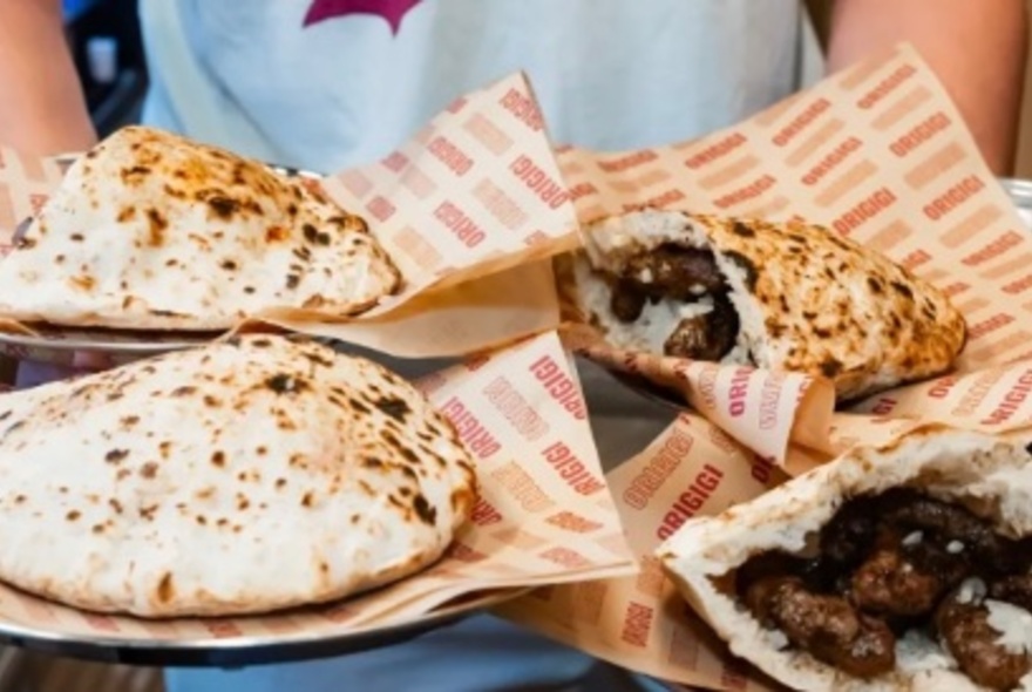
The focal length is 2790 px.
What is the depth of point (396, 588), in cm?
105.2
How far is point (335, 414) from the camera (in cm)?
109.6
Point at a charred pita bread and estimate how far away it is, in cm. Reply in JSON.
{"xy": [762, 298], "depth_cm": 127.5}
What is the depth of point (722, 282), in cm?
129.9
